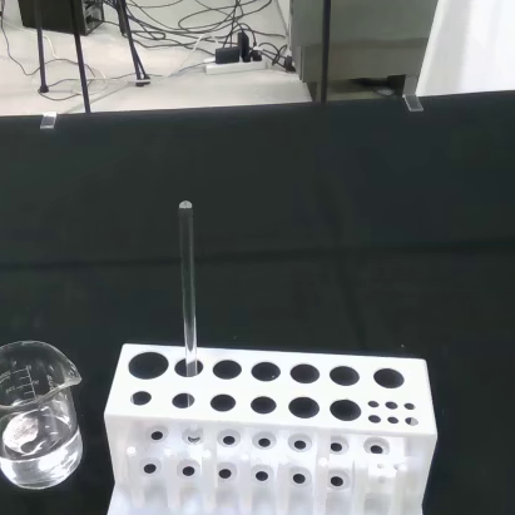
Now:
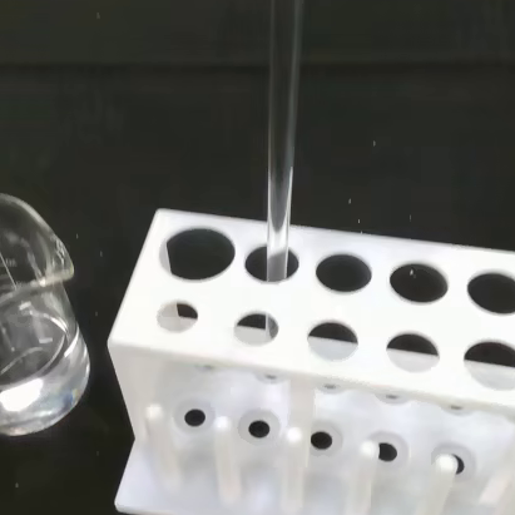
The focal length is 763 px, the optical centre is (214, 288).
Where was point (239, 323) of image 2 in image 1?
[173, 399]
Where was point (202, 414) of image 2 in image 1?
[154, 466]
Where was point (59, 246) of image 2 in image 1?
[72, 365]
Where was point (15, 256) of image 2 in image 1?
[39, 378]
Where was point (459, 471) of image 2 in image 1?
[303, 483]
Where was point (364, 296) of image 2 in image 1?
[237, 379]
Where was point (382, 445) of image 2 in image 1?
[259, 472]
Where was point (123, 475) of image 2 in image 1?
[110, 503]
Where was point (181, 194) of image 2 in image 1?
[129, 340]
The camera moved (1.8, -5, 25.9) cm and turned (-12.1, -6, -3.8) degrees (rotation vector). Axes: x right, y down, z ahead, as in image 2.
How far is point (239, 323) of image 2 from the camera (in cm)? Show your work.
In image 1: (173, 399)
Lens distortion: small
Corrected for the turn = (173, 399) rotated by (12.1, 6, 3.8) degrees = (251, 237)
Shift in y = 237 - 323 = -86 px
Pixels from centre = 237 - 288 = -51 px
Depth = (focal length · move down - pixels from centre · move ahead) / shift = (763 · (-5) - (-51) · 25.9) / (-86) = (-3815 - (-1320.9)) / (-86) = -2494.1 / (-86) = 29.0 cm
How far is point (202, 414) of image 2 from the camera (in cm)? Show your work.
In image 1: (154, 466)
Lens distortion: small
Corrected for the turn = (154, 466) rotated by (12.1, 6, 3.8) degrees = (229, 300)
Shift in y = 300 - 414 = -114 px
Pixels from centre = 300 - 288 = 12 px
Depth = (focal length · move down - pixels from centre · move ahead) / shift = (763 · (-5) - 12 · 25.9) / (-114) = (-3815 - 310.8) / (-114) = -4125.8 / (-114) = 36.2 cm
